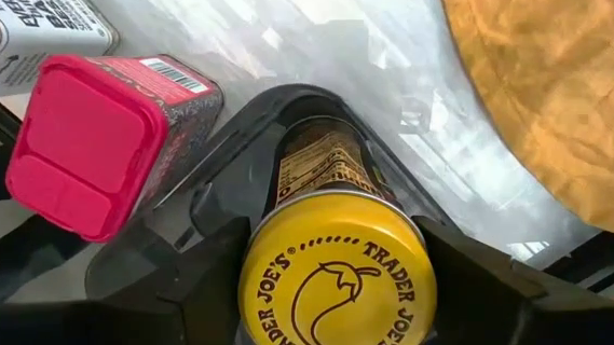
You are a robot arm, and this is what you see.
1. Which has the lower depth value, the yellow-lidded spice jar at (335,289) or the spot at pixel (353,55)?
yellow-lidded spice jar at (335,289)
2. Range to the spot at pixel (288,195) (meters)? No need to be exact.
0.10
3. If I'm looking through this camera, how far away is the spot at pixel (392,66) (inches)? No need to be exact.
7
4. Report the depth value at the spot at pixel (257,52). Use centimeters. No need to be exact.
19
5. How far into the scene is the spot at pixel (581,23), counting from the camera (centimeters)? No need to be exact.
16
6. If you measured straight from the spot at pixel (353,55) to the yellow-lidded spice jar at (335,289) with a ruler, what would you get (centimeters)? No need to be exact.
14
